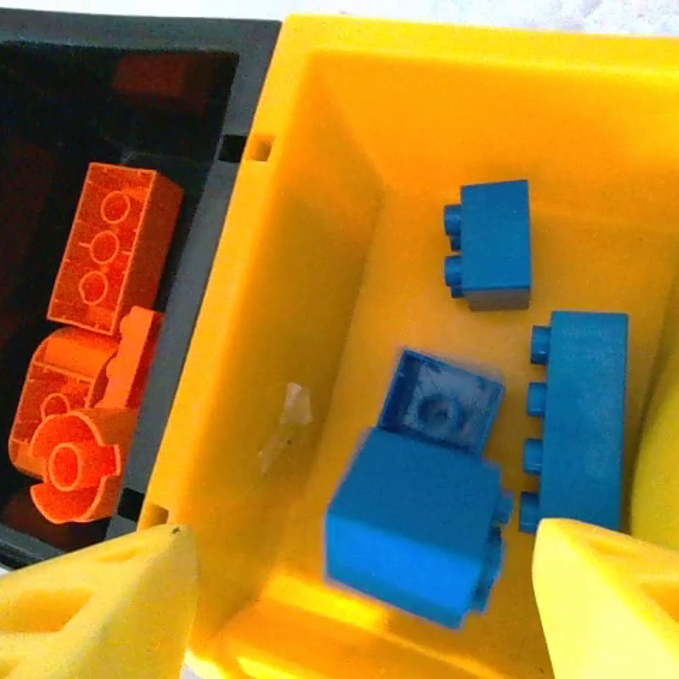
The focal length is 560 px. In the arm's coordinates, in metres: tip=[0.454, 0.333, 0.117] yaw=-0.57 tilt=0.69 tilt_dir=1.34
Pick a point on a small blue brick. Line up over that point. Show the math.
Small blue brick: pixel (443, 403)
Spot straight below the gripper: (412, 515)
Offset right in the image ≈ 0.006 m
Offset up in the image ≈ 0.030 m
Image right, in the arm's axes = (cos(yaw), sin(yaw)) = (cos(-0.57), sin(-0.57)) = (0.842, -0.540)
Image up, in the arm's axes = (-sin(yaw), cos(yaw)) = (0.540, 0.842)
Move = offset right × image right + offset up × image up = 0.006 × (0.842, -0.540) + 0.030 × (0.540, 0.842) = (0.021, 0.022) m
Target = tip + move = (0.454, 0.333) + (0.021, 0.022) = (0.475, 0.355) m
Length of the move = √(0.021² + 0.022²) = 0.030 m
Lined up before moving (within 0.02 m)? 0.030 ≥ 0.02, so no
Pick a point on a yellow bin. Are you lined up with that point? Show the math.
Yellow bin: pixel (664, 152)
Spot straight below the gripper: (412, 515)
Offset right in the image ≈ 0.064 m
Offset up in the image ≈ 0.086 m
Image right, in the arm's axes = (cos(yaw), sin(yaw)) = (cos(-0.57), sin(-0.57)) = (0.842, -0.540)
Image up, in the arm's axes = (-sin(yaw), cos(yaw)) = (0.540, 0.842)
Move = offset right × image right + offset up × image up = 0.064 × (0.842, -0.540) + 0.086 × (0.540, 0.842) = (0.100, 0.038) m
Target = tip + move = (0.454, 0.333) + (0.100, 0.038) = (0.554, 0.371) m
Length of the move = √(0.100² + 0.038²) = 0.107 m
Lined up (within 0.02 m)? 0.107 ≥ 0.02, so no
